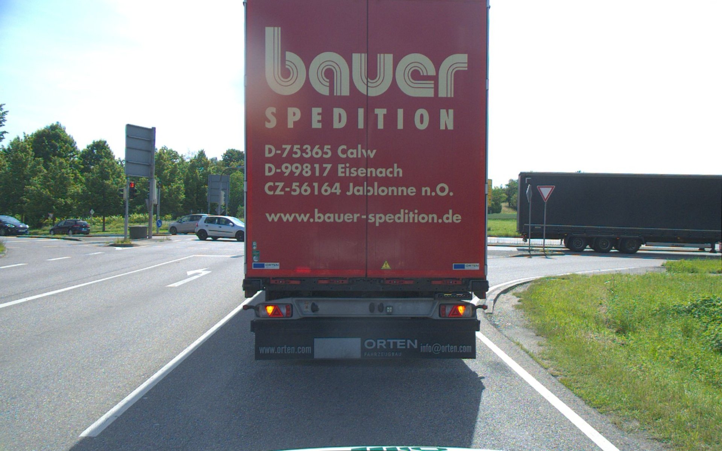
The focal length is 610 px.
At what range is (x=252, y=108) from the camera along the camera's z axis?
6216mm

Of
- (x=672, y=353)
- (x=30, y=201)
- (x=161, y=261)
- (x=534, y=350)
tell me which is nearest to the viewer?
(x=534, y=350)

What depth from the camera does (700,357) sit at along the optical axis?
7.71 m

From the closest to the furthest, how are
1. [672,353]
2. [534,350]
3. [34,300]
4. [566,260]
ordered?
[534,350]
[672,353]
[34,300]
[566,260]

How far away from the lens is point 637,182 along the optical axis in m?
31.4

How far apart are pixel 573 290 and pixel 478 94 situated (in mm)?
9625

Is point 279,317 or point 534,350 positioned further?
point 534,350

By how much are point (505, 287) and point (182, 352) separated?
8736 millimetres

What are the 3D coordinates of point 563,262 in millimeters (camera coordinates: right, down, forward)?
(8069, 1569, 24893)

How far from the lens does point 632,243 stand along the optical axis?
3156 cm

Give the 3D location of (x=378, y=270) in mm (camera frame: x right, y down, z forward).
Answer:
(115, 474, 6283)

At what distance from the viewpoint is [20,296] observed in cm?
1159

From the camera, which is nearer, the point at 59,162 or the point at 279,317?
the point at 279,317

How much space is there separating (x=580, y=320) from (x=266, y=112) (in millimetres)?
6353

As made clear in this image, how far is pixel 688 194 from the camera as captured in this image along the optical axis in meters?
30.9

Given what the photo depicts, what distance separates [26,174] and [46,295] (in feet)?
242

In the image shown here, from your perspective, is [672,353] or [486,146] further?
[672,353]

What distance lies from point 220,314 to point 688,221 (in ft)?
93.2

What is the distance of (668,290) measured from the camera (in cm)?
1369

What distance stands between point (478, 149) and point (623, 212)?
28044 mm

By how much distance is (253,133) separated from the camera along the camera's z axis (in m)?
6.21

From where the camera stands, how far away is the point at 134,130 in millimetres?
34857

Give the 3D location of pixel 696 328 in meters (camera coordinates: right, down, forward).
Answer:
(5.36, 1.66, 9.88)
